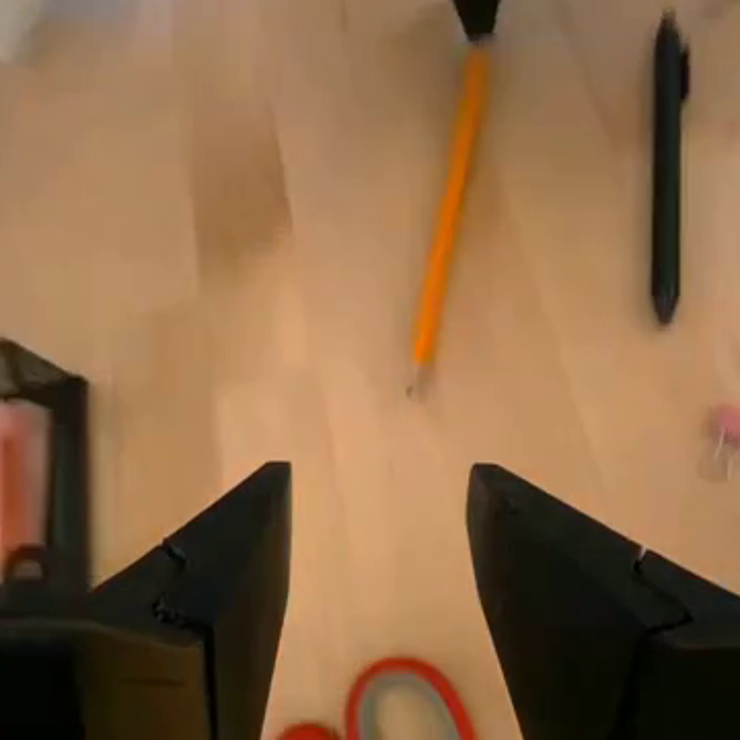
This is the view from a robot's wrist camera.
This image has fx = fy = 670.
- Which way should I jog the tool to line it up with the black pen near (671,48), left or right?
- right
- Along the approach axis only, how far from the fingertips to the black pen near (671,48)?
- 211 millimeters
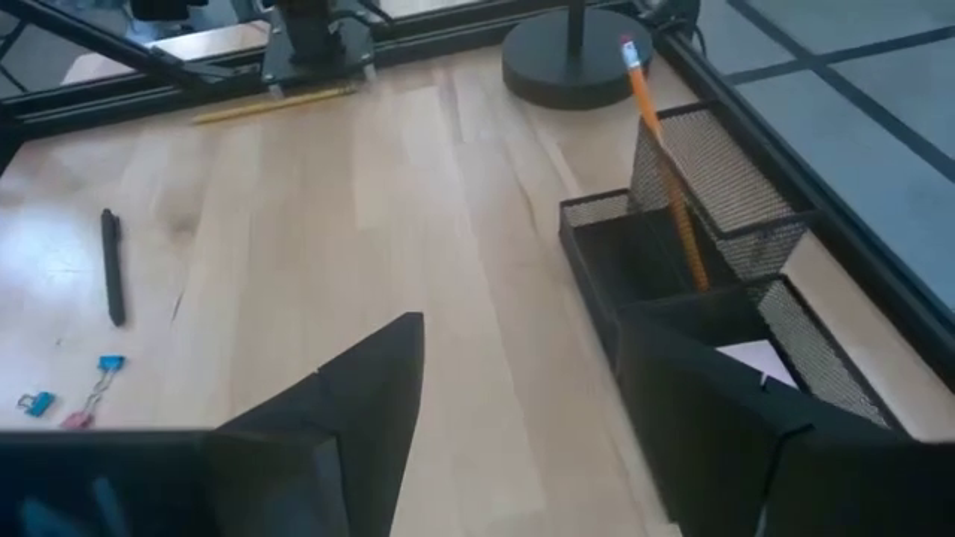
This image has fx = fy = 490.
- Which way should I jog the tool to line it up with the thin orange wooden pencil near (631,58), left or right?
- right
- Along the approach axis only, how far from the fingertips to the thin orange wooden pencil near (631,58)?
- 211 millimeters
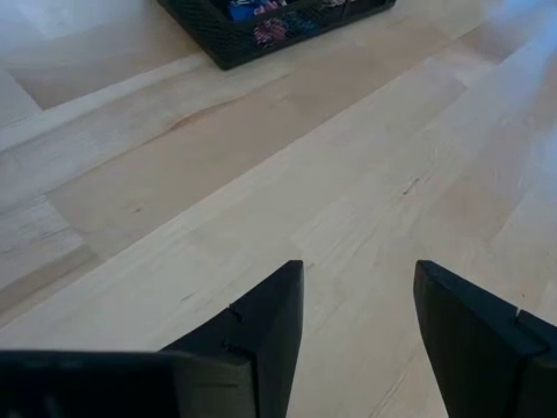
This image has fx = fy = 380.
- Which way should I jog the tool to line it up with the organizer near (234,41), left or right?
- left
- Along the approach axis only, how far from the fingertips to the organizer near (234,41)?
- 174 millimeters
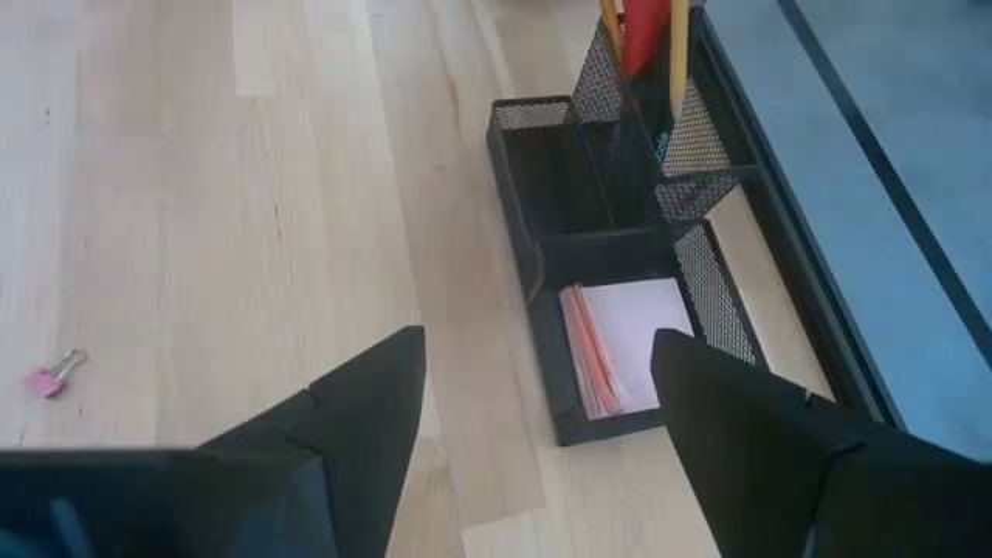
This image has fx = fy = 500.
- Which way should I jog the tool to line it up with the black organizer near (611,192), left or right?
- right
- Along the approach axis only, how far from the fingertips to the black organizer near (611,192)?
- 194 millimeters
